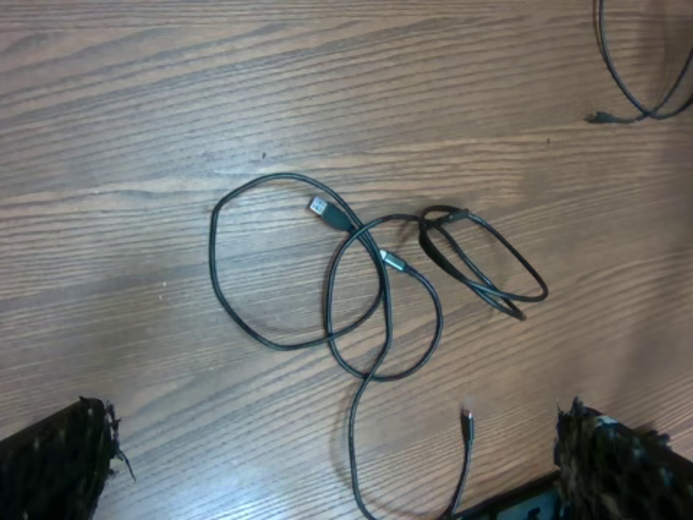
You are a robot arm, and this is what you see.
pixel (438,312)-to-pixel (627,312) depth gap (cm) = 8.2
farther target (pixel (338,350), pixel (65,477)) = pixel (338,350)
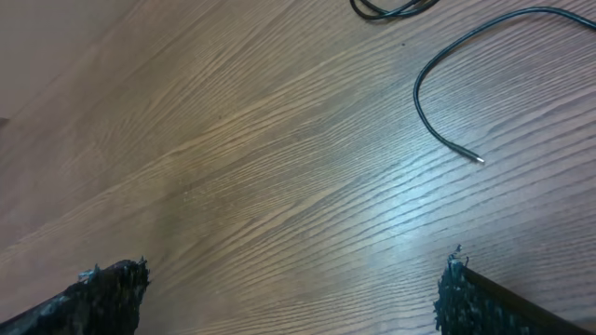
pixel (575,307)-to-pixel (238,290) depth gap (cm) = 16.4
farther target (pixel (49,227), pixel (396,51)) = pixel (49,227)
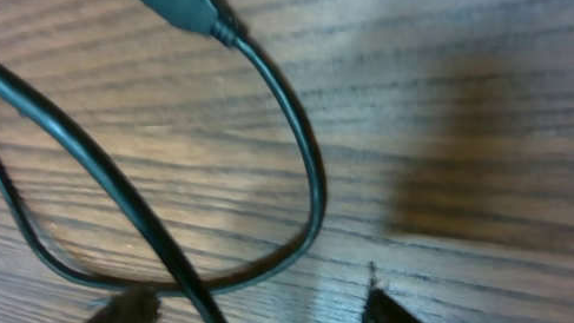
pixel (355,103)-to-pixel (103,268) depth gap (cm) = 4.8
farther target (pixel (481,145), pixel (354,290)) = pixel (354,290)
